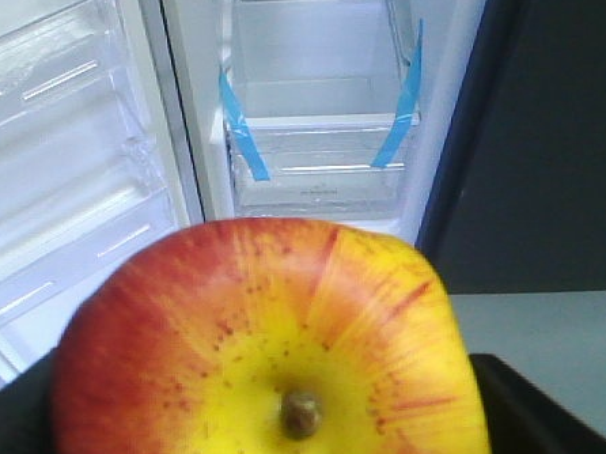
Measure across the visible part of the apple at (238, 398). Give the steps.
Physical size ≈ 6.0 cm
Opposite edges: (52, 398), (478, 398)
Apparent size = 478 - 52 = 426 px
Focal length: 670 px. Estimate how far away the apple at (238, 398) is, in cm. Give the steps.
Depth = focal length * physical size / apparent size = 670 * 6.0 / 426 = 9.4 cm
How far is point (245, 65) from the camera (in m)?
1.295
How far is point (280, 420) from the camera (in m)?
0.095
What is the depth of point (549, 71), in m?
0.772
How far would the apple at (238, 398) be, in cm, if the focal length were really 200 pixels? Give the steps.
Depth = focal length * physical size / apparent size = 200 * 6.0 / 426 = 2.8 cm
